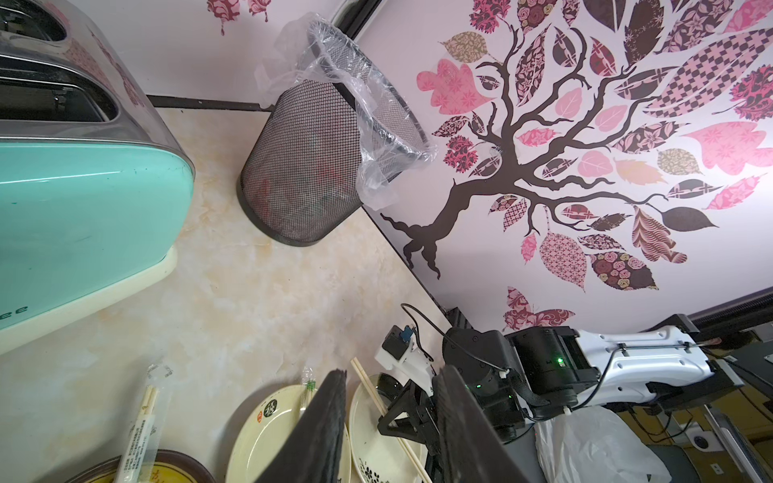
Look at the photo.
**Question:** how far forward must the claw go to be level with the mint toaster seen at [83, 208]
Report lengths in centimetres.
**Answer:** 9.2

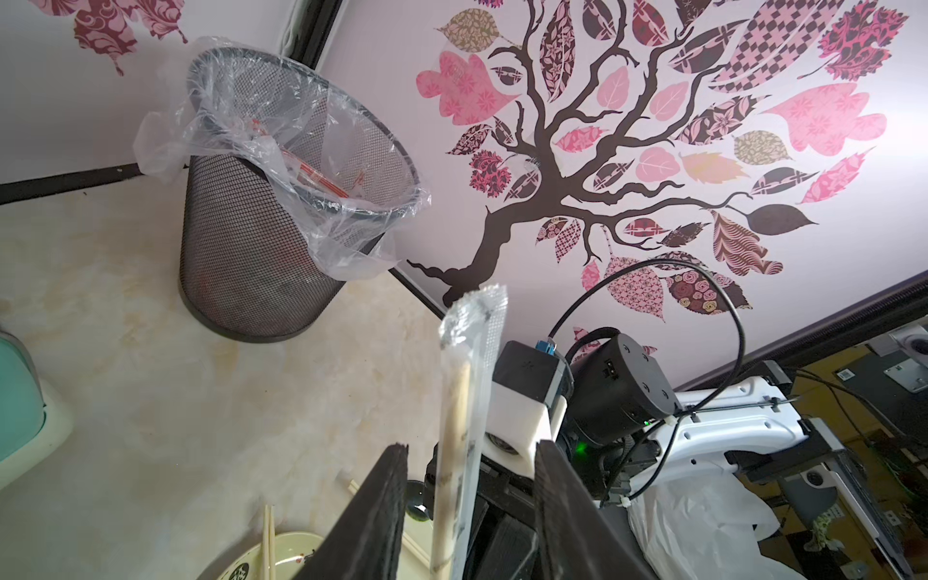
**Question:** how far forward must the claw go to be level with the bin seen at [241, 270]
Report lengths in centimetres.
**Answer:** 26.2

